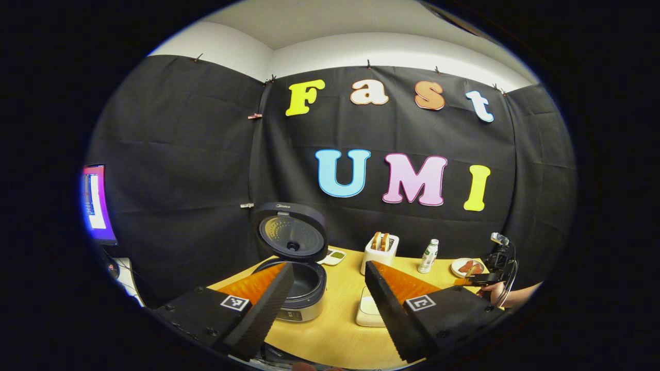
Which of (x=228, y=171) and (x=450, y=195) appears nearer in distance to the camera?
(x=450, y=195)

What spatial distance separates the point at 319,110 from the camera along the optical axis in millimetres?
978

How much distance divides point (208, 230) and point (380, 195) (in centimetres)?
108.3

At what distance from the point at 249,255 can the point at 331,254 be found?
69.5 cm

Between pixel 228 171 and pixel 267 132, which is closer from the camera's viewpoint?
pixel 228 171

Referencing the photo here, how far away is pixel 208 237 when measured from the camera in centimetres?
78.1

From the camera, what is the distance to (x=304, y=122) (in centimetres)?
101.8

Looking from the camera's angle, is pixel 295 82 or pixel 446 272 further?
pixel 295 82

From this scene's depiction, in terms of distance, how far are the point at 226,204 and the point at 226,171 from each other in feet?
0.83

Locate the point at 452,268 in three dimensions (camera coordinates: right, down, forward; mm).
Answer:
(607, 455, 556)

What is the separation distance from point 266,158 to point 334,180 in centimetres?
53.8

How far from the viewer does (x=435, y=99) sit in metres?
0.72

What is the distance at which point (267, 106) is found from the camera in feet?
3.60

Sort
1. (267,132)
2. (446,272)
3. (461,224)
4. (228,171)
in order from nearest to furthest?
(446,272) → (461,224) → (228,171) → (267,132)

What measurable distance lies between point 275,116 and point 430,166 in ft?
3.69

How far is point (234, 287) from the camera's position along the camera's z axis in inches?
3.28

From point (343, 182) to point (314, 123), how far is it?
47.5cm

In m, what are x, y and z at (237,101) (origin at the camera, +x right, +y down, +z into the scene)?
(-0.669, -0.715, 0.903)

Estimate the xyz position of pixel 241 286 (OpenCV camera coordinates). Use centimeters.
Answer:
(-6.4, 8.1, 8.7)

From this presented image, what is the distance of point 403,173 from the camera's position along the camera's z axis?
0.85m

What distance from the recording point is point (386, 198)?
90.3cm

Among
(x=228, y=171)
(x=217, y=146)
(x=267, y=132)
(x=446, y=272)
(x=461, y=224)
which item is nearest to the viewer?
(x=446, y=272)

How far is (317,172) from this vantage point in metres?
1.03
